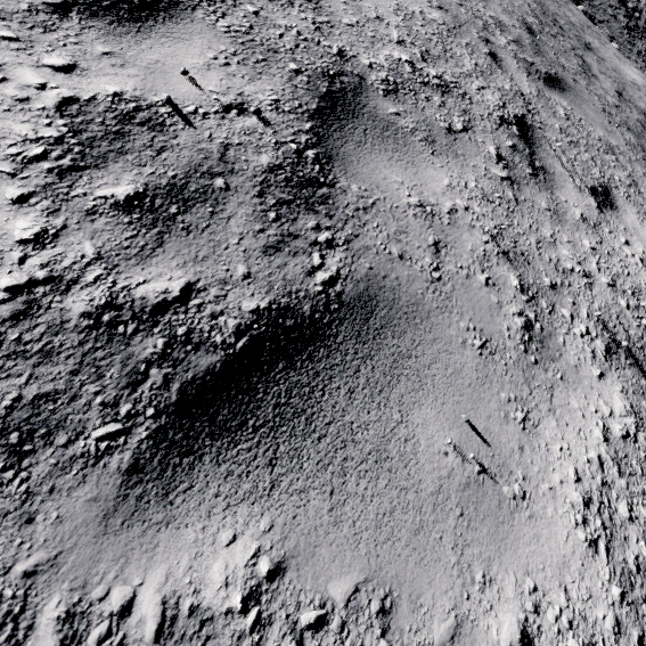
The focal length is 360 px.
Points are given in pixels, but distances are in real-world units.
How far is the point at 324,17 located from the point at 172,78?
5.07 feet

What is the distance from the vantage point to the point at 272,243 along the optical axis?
1494 millimetres

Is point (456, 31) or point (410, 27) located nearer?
point (410, 27)

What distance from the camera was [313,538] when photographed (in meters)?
1.10

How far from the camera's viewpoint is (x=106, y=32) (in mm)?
1627

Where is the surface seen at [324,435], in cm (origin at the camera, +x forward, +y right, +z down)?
(124, 0, 37)

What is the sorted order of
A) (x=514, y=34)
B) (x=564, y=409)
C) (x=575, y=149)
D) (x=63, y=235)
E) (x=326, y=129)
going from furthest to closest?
(x=514, y=34), (x=575, y=149), (x=326, y=129), (x=564, y=409), (x=63, y=235)

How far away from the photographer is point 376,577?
112 cm

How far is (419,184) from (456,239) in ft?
1.35

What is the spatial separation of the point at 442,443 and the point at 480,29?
519 cm

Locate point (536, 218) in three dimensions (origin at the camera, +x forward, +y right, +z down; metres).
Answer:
(2.64, 1.58, -0.78)

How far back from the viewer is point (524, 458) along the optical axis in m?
1.58

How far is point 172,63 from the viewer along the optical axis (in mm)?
1711

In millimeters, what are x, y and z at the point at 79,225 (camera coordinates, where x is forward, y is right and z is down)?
(1215, -808, -328)

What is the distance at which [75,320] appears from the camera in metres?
1.09

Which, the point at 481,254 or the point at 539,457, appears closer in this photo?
the point at 539,457

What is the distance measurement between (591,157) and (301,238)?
413 cm

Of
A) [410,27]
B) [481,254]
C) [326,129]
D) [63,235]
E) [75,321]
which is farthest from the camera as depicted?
[410,27]

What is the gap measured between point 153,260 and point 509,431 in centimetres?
161

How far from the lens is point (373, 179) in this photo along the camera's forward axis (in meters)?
1.96

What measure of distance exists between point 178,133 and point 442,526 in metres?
1.85

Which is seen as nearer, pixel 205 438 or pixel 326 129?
pixel 205 438

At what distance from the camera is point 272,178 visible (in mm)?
1650
